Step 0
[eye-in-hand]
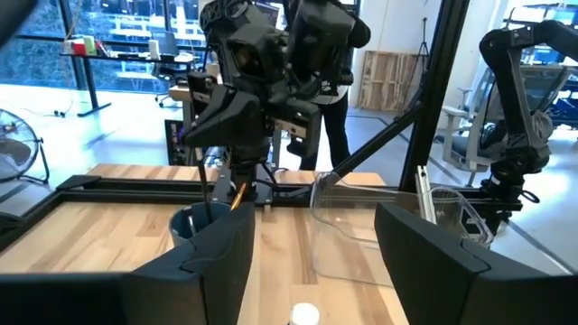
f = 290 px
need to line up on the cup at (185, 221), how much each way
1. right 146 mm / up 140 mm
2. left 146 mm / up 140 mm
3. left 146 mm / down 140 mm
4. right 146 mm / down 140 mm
3.
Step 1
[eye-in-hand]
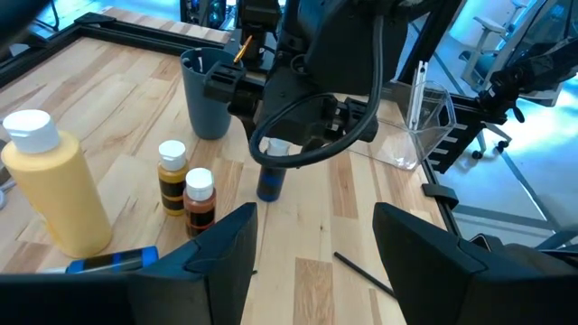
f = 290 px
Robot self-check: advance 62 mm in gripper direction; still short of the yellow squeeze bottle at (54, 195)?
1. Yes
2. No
1.
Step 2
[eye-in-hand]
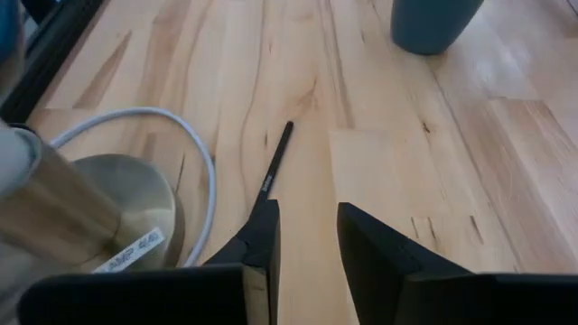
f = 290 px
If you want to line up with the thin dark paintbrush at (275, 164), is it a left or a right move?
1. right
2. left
2.
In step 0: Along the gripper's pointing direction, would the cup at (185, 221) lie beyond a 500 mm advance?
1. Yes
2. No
2.
